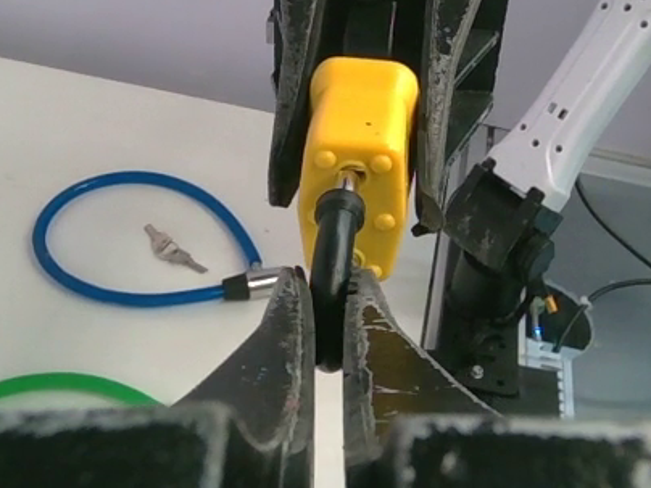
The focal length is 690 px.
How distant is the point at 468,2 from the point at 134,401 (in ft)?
1.474

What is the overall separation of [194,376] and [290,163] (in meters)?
0.420

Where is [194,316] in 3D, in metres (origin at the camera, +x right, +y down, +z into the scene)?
(-0.114, 0.062, 0.613)

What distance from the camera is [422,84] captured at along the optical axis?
173mm

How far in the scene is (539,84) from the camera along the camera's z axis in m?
0.810

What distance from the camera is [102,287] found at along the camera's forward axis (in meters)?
0.624

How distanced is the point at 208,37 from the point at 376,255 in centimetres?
76.4

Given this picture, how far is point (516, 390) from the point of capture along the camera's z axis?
57.5 cm

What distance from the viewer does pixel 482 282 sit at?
1.906 ft

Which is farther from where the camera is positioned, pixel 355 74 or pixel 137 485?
pixel 355 74

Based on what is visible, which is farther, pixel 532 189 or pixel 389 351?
pixel 532 189

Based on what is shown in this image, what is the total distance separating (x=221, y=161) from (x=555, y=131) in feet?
1.278

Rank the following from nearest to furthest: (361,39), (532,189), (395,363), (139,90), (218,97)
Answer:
(395,363), (361,39), (532,189), (139,90), (218,97)

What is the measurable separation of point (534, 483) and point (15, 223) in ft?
2.347

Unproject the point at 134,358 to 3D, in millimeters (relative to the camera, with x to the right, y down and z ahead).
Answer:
(-156, 93, 576)

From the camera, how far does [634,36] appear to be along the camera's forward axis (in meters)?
0.489

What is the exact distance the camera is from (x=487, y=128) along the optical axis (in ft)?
2.846

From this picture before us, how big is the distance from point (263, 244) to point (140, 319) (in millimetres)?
142

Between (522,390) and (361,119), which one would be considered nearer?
(361,119)

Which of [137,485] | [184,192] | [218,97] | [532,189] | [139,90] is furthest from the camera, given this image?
[218,97]

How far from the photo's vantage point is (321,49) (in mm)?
182

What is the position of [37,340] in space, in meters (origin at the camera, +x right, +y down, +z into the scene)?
(-0.236, 0.079, 0.580)

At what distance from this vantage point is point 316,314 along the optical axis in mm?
115
